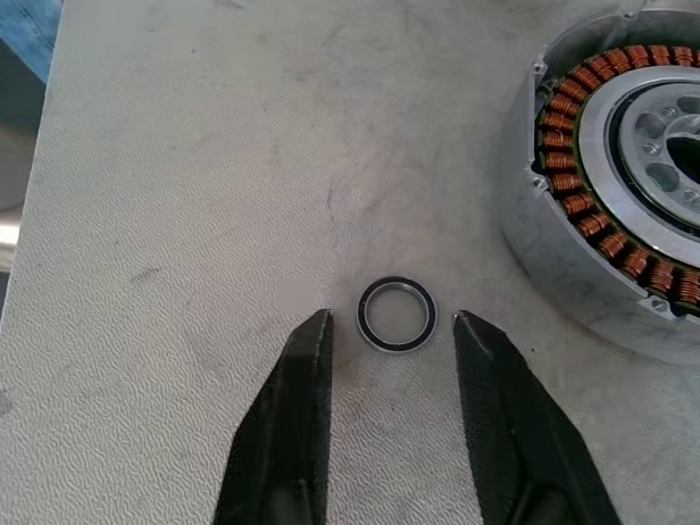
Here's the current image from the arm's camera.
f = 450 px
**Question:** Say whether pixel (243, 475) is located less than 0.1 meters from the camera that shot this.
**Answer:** Yes

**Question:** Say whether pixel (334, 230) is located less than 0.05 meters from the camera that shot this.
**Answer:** No

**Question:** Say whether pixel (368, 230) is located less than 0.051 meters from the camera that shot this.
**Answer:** No

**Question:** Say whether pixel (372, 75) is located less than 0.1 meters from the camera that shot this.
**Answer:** No

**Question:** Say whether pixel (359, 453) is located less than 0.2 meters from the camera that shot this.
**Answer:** Yes

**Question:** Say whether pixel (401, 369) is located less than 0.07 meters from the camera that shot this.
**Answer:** No

